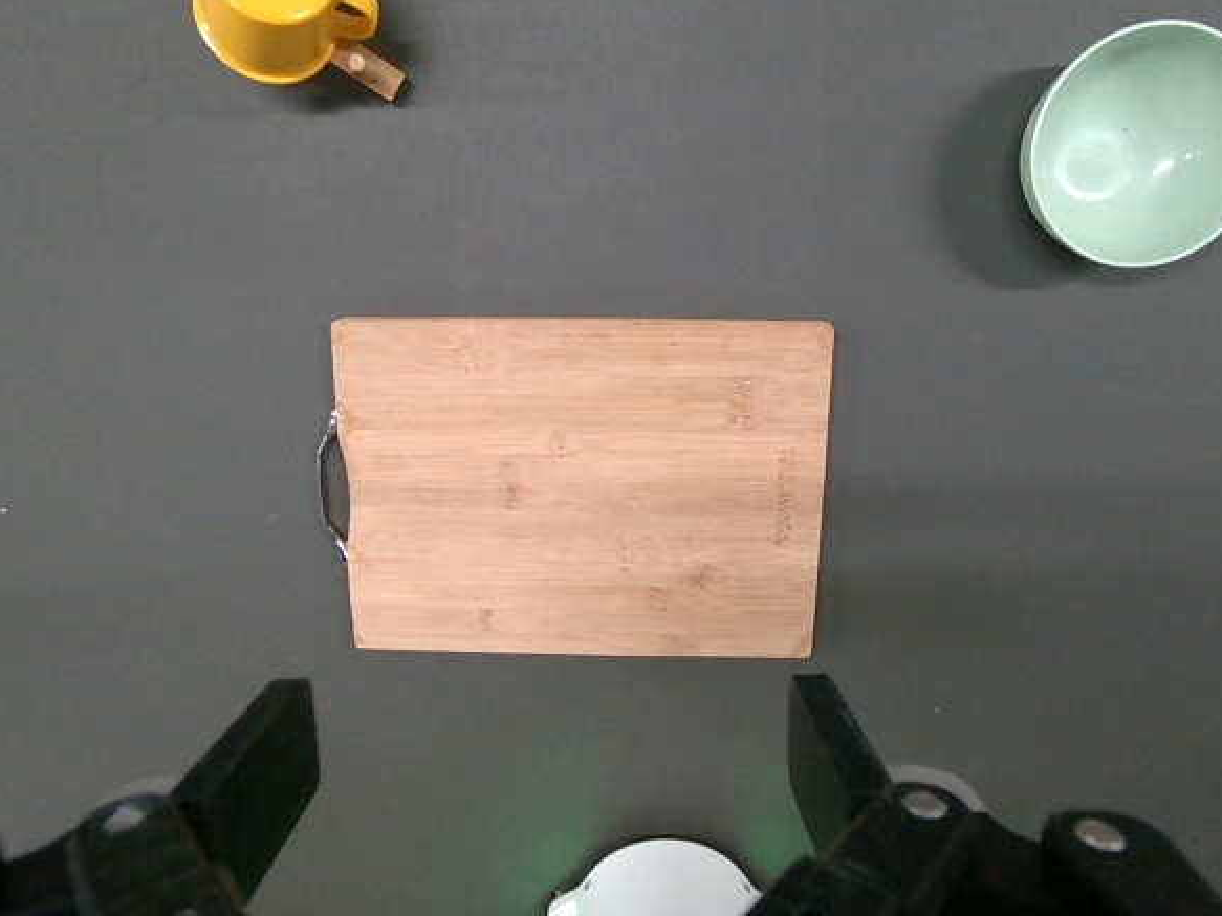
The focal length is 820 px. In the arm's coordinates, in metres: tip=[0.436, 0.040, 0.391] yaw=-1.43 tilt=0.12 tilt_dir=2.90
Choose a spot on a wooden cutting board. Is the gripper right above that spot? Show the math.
Wooden cutting board: pixel (573, 485)
Going straight down, the gripper lands at: (615, 401)
Gap right in the image: about -0.029 m
Gap up in the image: about -0.058 m
Image right, in the arm's axes = (cos(yaw), sin(yaw)) = (cos(-1.43), sin(-1.43)) = (0.140, -0.990)
Image up, in the arm's axes = (-sin(yaw), cos(yaw)) = (0.990, 0.140)
Move = gap right * image right + gap up * image up = -0.029 * (0.140, -0.990) + (-0.058) * (0.990, 0.140) = (-0.061, 0.021) m
New position = tip + move = (0.436, 0.040) + (-0.061, 0.021) = (0.375, 0.061) m
Length of the move = sqrt((-0.061)^2 + 0.021^2) = 0.065 m
Lined up (within 0.02 m)? 0.065 >= 0.02, so no
